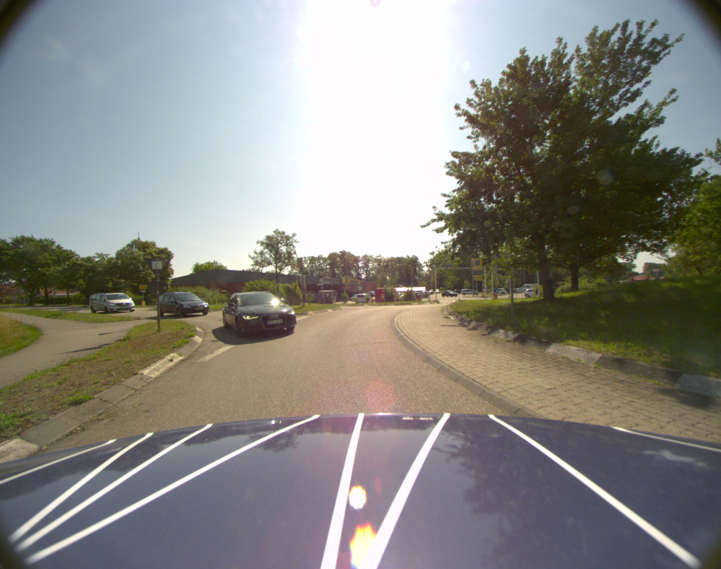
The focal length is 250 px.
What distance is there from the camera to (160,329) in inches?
427

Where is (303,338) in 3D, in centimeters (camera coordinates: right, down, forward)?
(-185, 164, 808)

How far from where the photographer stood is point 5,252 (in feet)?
166

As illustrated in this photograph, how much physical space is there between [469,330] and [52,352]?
12.8m

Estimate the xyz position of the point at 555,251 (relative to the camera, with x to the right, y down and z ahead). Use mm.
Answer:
(6260, -1159, 8188)

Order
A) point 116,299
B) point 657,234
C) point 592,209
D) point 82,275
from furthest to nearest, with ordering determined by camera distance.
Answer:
point 82,275
point 116,299
point 657,234
point 592,209

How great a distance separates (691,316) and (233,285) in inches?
2248

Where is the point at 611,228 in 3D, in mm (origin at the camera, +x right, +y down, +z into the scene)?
(6790, -1595, 6881)

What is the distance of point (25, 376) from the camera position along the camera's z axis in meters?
5.33

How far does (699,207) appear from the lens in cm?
1319

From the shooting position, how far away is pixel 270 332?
8002 millimetres

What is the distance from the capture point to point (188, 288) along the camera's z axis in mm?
44752

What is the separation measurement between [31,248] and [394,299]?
72896 millimetres

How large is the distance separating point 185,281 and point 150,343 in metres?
57.9

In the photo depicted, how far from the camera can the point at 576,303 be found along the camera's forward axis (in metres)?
9.46

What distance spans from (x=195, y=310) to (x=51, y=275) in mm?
58499

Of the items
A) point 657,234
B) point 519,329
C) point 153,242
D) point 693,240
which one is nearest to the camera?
point 519,329

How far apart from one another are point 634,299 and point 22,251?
83.2 metres

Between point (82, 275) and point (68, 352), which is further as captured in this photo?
point (82, 275)

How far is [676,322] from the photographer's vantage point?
5830 millimetres

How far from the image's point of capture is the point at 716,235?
13.5 m

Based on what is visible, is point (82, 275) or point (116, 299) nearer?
point (116, 299)

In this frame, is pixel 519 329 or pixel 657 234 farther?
pixel 657 234
